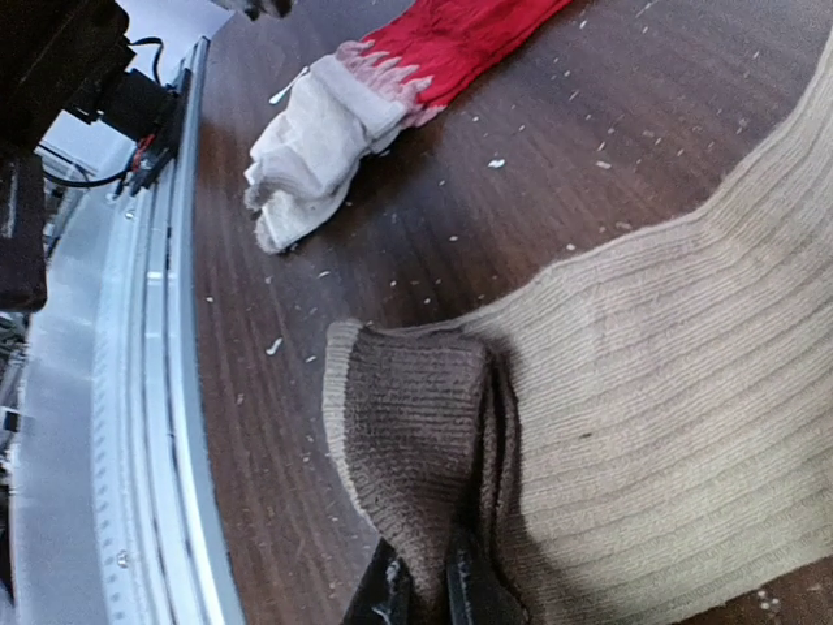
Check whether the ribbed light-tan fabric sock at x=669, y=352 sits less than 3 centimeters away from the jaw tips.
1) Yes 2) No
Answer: 2) No
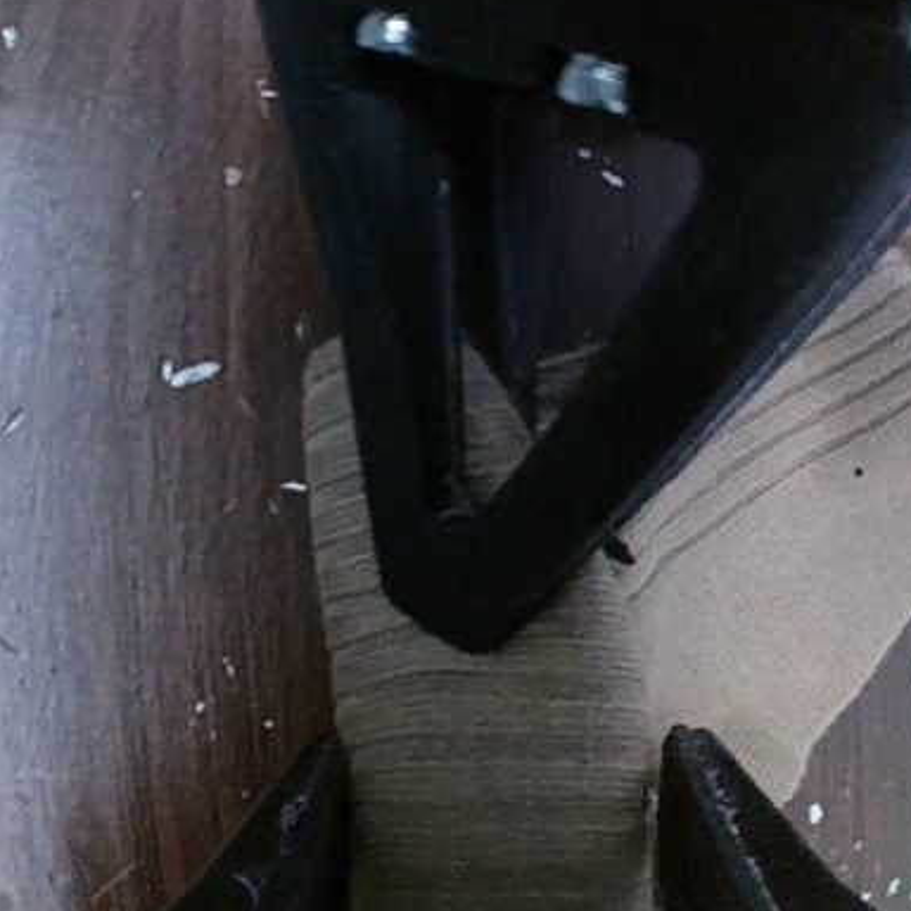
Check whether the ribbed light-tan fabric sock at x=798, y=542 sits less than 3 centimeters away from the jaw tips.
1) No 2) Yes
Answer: 1) No
